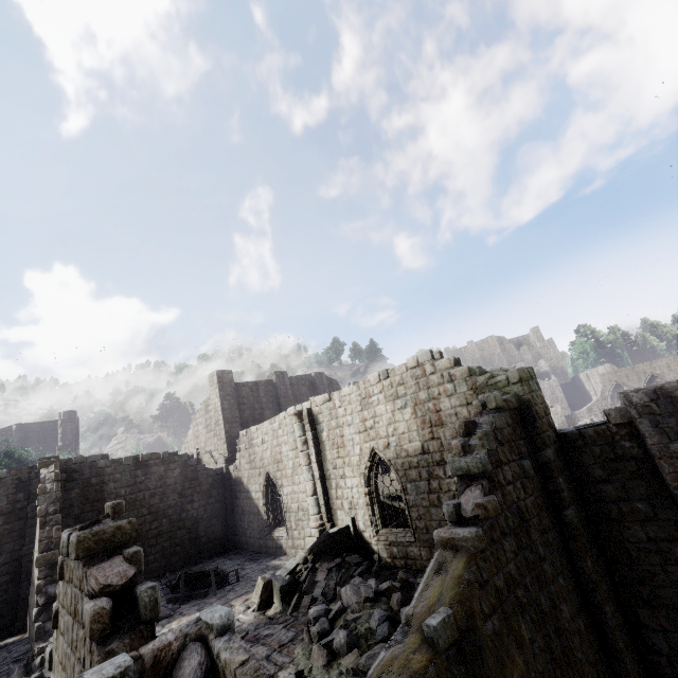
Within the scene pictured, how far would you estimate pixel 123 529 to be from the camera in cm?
527

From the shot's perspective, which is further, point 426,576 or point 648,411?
point 648,411

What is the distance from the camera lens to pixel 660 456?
8.17 m

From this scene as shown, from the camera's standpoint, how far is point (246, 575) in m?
15.4

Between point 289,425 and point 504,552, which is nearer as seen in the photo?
point 504,552

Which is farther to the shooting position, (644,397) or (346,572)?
(346,572)

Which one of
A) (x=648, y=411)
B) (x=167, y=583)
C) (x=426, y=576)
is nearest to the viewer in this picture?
(x=426, y=576)

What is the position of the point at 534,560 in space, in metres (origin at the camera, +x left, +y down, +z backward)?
(-4.16, 4.73, -7.22)

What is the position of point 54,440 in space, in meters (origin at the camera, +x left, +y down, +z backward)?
(34.11, 12.13, -40.66)

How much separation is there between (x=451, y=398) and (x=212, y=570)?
12.6 m

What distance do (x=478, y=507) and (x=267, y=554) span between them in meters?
15.8

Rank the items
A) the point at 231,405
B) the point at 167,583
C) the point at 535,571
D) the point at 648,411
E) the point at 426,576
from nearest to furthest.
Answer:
the point at 426,576, the point at 535,571, the point at 648,411, the point at 167,583, the point at 231,405

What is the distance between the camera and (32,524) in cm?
1598

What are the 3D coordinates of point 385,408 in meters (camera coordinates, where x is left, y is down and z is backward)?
(-1.79, 2.69, -13.16)

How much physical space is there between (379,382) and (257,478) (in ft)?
36.2

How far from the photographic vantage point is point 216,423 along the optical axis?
24.4m

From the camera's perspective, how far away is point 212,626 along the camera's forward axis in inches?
142

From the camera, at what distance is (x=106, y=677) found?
3.06 m

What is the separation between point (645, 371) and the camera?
4556 centimetres

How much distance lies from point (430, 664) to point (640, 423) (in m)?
7.70

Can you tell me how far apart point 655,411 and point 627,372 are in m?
49.6

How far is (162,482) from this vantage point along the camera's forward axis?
2025cm

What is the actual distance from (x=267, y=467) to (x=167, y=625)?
805 cm
